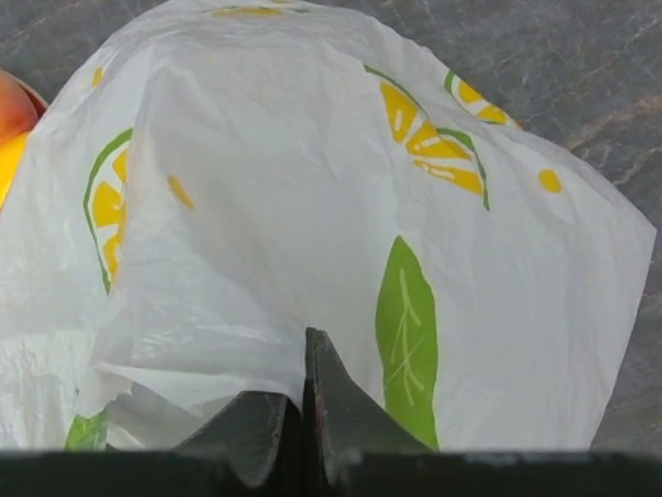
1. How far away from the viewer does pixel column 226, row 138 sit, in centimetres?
17.9 cm
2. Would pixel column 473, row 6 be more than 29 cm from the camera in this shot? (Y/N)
Y
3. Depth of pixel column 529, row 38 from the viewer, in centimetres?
41.2 cm
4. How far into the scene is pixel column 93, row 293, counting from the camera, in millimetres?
222 mm
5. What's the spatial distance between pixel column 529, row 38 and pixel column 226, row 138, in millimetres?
308 mm
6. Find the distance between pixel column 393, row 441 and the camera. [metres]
0.081 m
